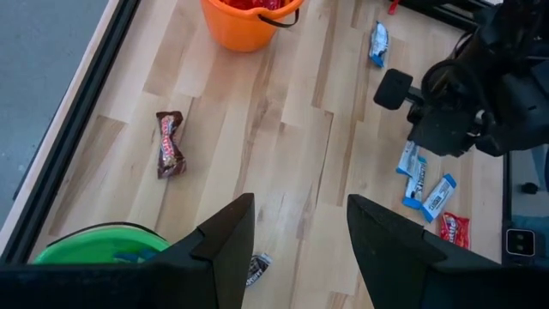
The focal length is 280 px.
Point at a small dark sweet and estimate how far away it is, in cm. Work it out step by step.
Position in the image: (172, 162)
Edges: (170, 112), (171, 175)
Size in the image = √((171 − 170)² + (175 − 112)²) = 63 px
Actual size ≈ 9.2 cm
Distance = focal length × actual size / size in the image = 280 × 9.2 / 63 = 40.9 cm
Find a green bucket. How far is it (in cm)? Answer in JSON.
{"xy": [92, 245], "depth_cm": 26.8}
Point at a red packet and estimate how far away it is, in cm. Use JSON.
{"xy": [455, 224], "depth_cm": 47.1}
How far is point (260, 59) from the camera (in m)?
0.47
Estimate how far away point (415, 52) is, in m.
0.55
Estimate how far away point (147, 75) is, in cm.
42.6
